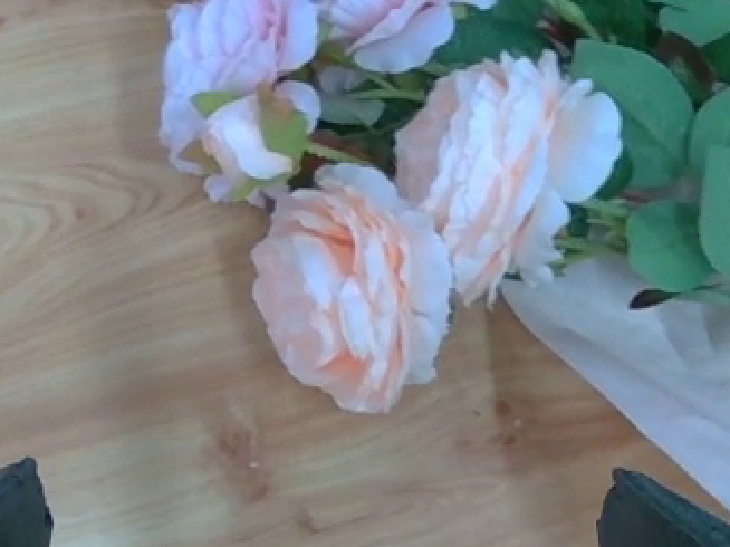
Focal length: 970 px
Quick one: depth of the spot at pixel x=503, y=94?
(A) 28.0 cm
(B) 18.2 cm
(A) 28.0 cm
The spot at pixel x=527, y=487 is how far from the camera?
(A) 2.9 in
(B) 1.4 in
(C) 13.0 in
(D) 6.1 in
(C) 13.0 in
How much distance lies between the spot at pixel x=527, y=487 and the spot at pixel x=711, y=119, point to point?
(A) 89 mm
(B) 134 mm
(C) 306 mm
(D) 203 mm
(B) 134 mm
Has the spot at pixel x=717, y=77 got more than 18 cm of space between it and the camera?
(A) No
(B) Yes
(B) Yes
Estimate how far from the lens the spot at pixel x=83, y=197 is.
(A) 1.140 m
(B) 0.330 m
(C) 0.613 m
(B) 0.330 m
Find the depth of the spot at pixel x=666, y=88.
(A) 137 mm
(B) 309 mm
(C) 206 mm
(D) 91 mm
(B) 309 mm
